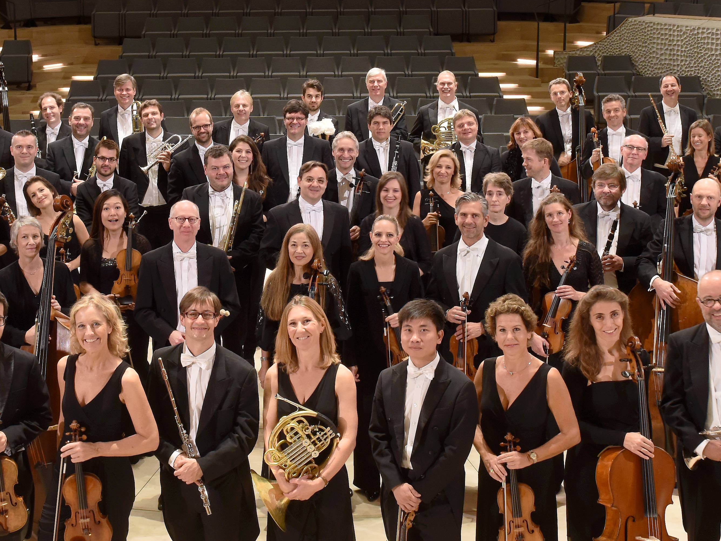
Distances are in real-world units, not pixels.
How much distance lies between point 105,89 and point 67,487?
27.8 ft

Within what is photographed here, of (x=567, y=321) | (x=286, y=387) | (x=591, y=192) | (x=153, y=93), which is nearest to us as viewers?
(x=286, y=387)

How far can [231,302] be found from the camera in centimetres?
572

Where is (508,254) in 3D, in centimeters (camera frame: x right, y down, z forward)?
(58, -7, 555)

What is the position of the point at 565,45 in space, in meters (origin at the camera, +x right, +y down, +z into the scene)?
(2.23, -2.46, 15.06)

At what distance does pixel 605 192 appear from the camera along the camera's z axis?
20.4 feet

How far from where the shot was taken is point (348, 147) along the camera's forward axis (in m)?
6.81

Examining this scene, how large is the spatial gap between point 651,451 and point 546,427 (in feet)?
1.12

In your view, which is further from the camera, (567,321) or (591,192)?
(591,192)

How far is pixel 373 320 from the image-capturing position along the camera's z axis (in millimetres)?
5792

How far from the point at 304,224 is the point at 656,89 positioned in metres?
7.88

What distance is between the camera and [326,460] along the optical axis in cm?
449

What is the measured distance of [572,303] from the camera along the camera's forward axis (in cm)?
552

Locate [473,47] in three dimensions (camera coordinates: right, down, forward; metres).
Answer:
(1.25, -2.48, 15.22)

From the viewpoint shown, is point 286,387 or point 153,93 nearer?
point 286,387

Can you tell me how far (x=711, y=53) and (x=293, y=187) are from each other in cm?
734

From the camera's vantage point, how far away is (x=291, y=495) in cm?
442

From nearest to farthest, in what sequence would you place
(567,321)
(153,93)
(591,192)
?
(567,321), (591,192), (153,93)

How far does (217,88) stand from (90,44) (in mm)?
3418

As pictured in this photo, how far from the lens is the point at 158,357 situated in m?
4.95

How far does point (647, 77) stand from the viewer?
1358 cm

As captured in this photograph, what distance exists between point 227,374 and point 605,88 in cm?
914

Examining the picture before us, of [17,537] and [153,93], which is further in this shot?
[153,93]
